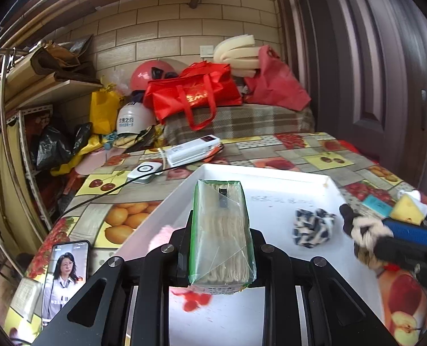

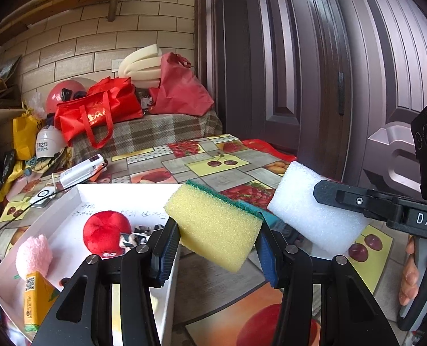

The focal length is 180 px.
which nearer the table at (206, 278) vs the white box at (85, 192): table
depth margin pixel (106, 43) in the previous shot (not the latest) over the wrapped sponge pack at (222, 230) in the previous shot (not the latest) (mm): 640
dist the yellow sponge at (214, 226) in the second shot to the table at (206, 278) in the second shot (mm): 121
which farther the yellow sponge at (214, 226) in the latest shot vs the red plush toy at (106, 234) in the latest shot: red plush toy
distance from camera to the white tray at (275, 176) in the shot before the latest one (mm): 310
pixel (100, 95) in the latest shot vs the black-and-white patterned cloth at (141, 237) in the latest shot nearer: black-and-white patterned cloth at (141, 237) in the latest shot
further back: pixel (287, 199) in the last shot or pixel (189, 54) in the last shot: pixel (189, 54) in the last shot
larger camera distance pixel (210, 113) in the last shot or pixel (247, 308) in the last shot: pixel (210, 113) in the last shot
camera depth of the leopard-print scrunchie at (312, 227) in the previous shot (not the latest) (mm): 175
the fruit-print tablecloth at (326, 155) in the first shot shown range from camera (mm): 465
